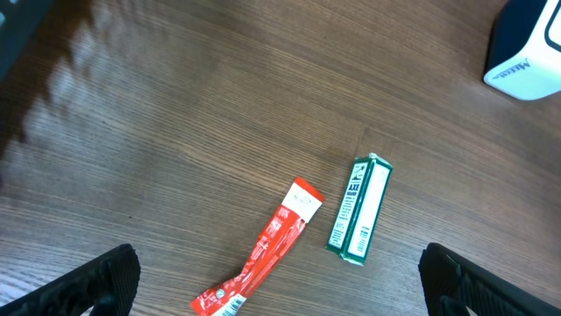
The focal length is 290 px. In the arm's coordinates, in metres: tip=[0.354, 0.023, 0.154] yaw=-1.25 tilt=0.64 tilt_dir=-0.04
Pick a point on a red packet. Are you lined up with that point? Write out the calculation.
Red packet: at (221, 299)
Where the gripper would land if lowered vertically: (231, 220)
Offset right in the image ≈ -0.007 m
Offset up in the image ≈ -0.065 m
Image right, in the arm's axes = (cos(yaw), sin(yaw)) = (cos(-1.25), sin(-1.25)) = (0.315, -0.949)
Image up, in the arm's axes = (-sin(yaw), cos(yaw)) = (0.949, 0.315)
Move = offset right × image right + offset up × image up = -0.007 × (0.315, -0.949) + (-0.065) × (0.949, 0.315) = (-0.064, -0.014) m
Target = tip + move = (0.354, 0.023) + (-0.064, -0.014) = (0.290, 0.009) m
Length of the move = √((-0.064)² + (-0.014)²) = 0.066 m
Lined up (within 0.02 m)? 0.066 ≥ 0.02, so no
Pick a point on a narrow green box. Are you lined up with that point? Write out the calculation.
Narrow green box: at (349, 241)
Where the gripper would land if lowered vertically: (231, 220)
Offset right in the image ≈ 0.102 m
Offset up in the image ≈ -0.017 m
Image right, in the arm's axes = (cos(yaw), sin(yaw)) = (cos(-1.25), sin(-1.25)) = (0.315, -0.949)
Image up, in the arm's axes = (-sin(yaw), cos(yaw)) = (0.949, 0.315)
Move = offset right × image right + offset up × image up = 0.102 × (0.315, -0.949) + (-0.017) × (0.949, 0.315) = (0.016, -0.102) m
Target = tip + move = (0.354, 0.023) + (0.016, -0.102) = (0.370, -0.079) m
Length of the move = √(0.016² + (-0.102)²) = 0.103 m
Lined up (within 0.02 m)? 0.103 ≥ 0.02, so no
